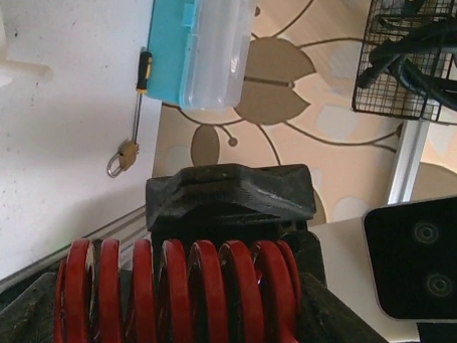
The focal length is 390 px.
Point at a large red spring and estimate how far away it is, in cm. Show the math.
Position in the image: (177, 308)
Endpoints: (55, 306), (297, 308)
Apparent span = sqrt((297 - 55)^2 + (308 - 306)^2) = 242 px
Physical span: about 5.0 cm
Distance = focal length * physical span / apparent span = 390 * 5.0 / 242 = 8.1 cm
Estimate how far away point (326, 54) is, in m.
0.654
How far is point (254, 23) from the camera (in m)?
0.699
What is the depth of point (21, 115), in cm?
39.3
